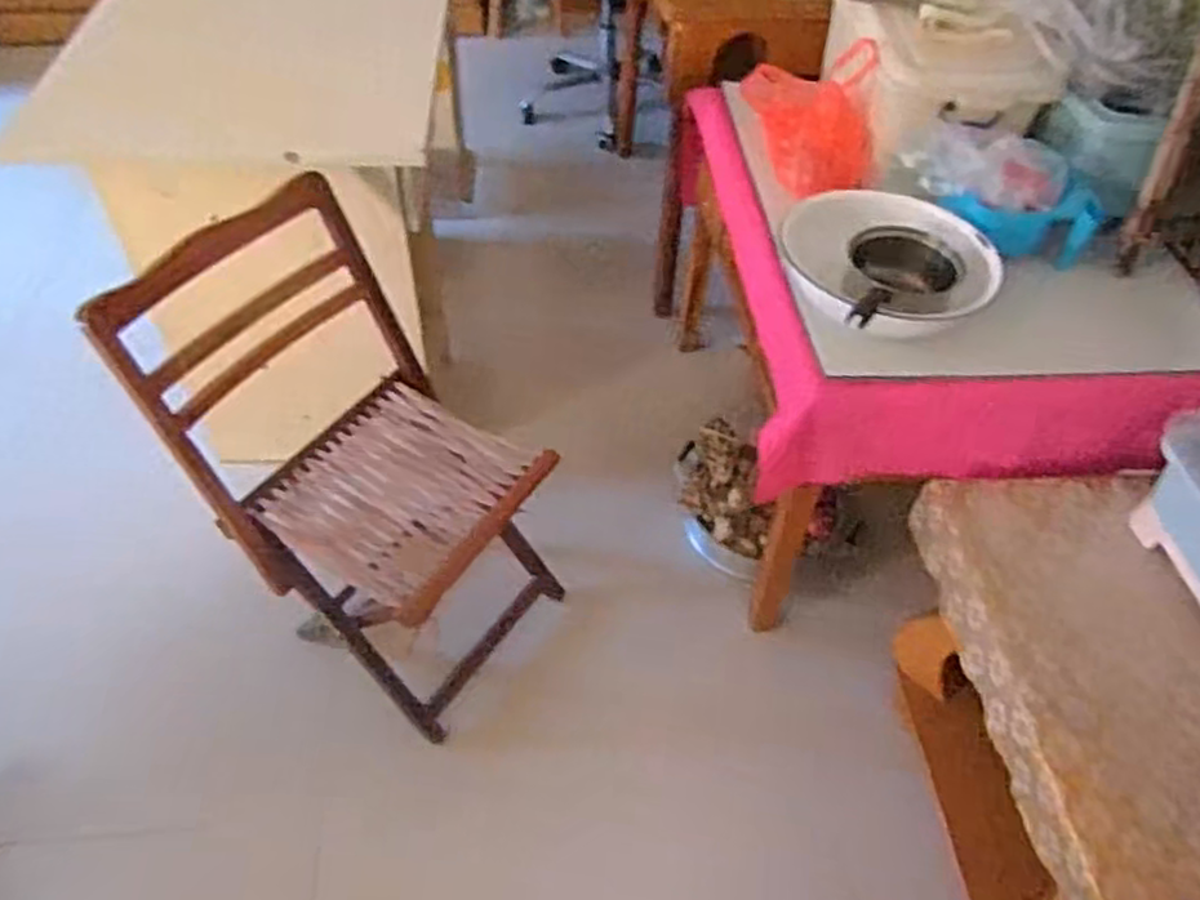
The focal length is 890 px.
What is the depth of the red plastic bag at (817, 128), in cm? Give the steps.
Edge pixels: (855, 42), (855, 189)
Real size ≈ 24.5 cm
Apparent size = 189 − 42 = 147 px
Distance = focal length × real size ÷ apparent size = 890 × 24.5 ÷ 147 = 148.3 cm
